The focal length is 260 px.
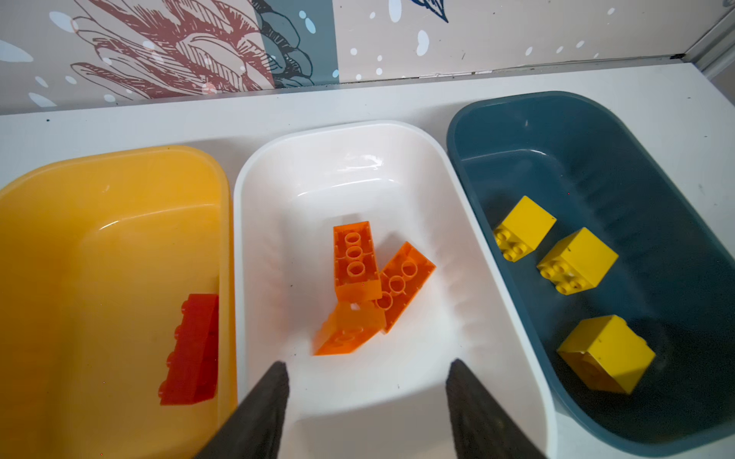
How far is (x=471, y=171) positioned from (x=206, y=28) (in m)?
0.329

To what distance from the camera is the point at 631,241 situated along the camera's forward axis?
0.229 m

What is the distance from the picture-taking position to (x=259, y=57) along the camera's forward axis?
1.053ft

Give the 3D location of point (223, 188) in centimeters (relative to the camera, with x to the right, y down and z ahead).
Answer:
(-10.2, -2.4, 18.3)

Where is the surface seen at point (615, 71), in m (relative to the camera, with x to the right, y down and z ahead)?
(0.352, -0.201, 0.362)

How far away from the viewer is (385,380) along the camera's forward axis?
0.635 feet

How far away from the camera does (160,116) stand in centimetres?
29.7

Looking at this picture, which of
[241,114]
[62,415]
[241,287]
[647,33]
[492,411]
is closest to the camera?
[492,411]

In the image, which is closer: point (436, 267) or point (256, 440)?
point (256, 440)

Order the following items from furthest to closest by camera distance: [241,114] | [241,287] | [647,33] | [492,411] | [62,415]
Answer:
[647,33] → [241,114] → [62,415] → [241,287] → [492,411]

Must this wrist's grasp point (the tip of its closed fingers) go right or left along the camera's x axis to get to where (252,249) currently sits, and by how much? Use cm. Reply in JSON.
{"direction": "left", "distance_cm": 7.9}

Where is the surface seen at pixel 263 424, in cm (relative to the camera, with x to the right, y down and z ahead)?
(-2.9, 5.3, 7.3)

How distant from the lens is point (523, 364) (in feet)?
0.491

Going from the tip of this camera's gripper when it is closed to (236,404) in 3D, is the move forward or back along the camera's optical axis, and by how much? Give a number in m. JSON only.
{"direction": "forward", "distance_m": 0.039}

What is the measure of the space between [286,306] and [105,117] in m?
0.302

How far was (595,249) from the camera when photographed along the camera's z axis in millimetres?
211

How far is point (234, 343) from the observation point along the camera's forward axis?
14.5cm

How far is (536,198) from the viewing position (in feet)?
0.875

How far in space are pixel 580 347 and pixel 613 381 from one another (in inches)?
0.92

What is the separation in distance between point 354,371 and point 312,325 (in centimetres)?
4.6

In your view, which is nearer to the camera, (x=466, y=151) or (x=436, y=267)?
(x=436, y=267)

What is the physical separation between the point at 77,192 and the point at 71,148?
0.399ft

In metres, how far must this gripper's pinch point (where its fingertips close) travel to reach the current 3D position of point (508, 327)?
0.108

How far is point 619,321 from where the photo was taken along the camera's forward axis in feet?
0.619

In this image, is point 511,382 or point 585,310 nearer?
point 511,382

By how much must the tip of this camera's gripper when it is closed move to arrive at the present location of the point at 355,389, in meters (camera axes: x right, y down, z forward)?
(-0.008, 0.064, 0.097)

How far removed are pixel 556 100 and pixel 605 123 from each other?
4.6cm
